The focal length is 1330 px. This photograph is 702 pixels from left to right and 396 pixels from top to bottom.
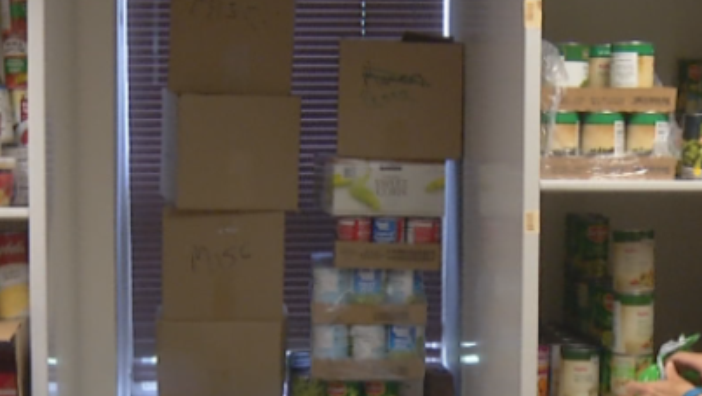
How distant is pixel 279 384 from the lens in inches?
117

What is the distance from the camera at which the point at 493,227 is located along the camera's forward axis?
268 centimetres

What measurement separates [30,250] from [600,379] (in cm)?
118

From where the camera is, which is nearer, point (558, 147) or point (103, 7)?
point (558, 147)

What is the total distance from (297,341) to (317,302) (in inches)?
16.4

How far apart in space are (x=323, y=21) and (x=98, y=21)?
1.84 ft

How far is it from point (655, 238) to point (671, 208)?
96mm

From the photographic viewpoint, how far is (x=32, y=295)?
8.31 ft

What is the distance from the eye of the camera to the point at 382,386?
297 cm

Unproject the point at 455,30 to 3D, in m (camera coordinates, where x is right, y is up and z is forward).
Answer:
(0.24, 0.39, 3.11)

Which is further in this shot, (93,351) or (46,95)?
(93,351)

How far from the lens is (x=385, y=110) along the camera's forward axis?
289 cm

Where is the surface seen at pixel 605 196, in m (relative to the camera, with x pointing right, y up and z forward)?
(0.59, 0.00, 3.06)

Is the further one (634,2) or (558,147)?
(634,2)

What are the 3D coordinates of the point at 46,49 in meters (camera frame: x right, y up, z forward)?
(-0.58, 0.28, 2.55)

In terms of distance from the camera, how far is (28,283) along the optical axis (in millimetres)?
2647

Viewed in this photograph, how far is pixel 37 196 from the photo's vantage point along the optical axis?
99.4 inches

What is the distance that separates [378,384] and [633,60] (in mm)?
928

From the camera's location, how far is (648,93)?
8.31 feet

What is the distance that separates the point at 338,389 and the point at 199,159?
598 mm

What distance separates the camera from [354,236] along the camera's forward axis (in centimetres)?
289
